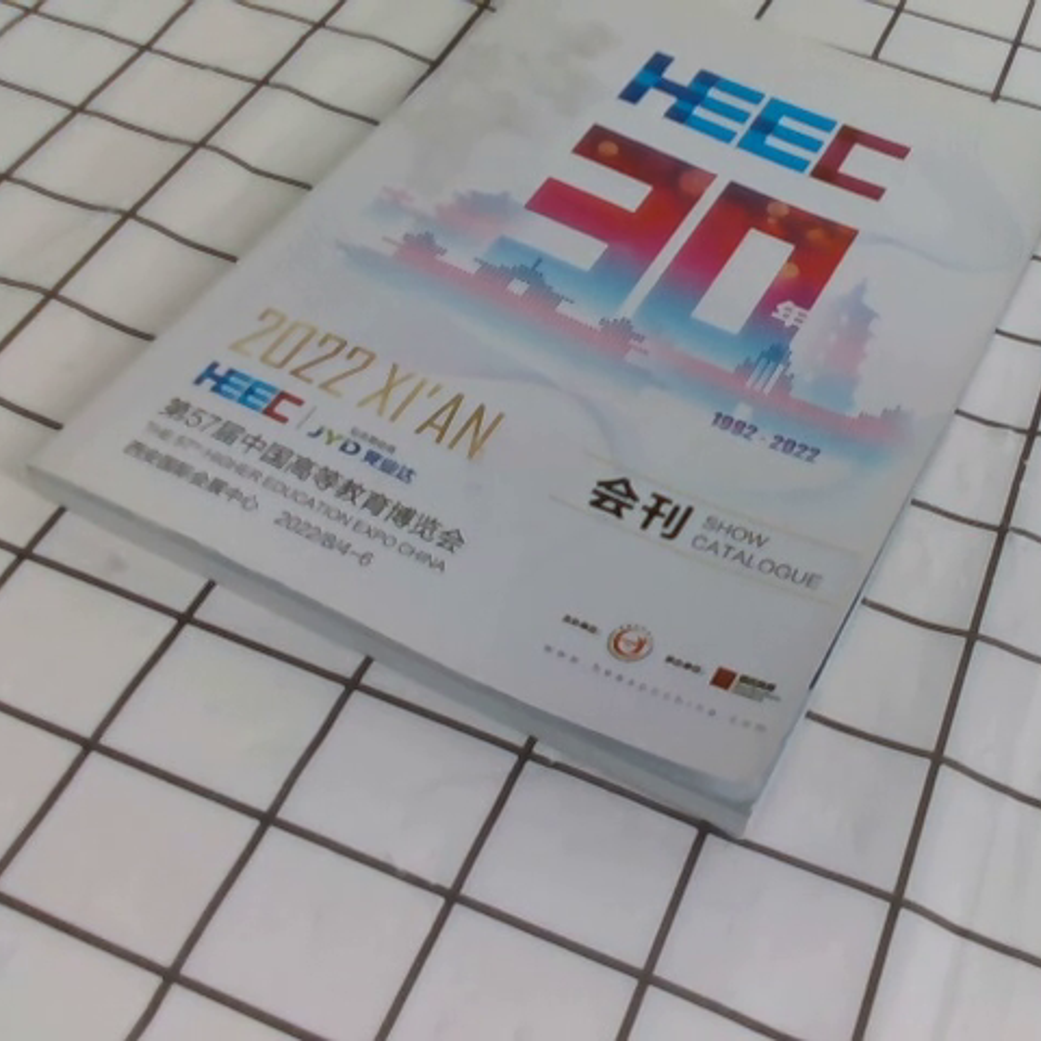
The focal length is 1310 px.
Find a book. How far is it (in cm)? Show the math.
Position in the image: (588, 369)
Edges: (317, 189), (914, 486)
Apparent size = √((914 − 317)² + (486 − 189)²) = 667 px
Actual size ≈ 21.6 cm
Distance from the camera = focal length × actual size / apparent size = 1310 × 21.6 / 667 = 42.4 cm
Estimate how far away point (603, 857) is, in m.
0.33
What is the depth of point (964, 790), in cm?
34.3
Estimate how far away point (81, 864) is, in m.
0.32
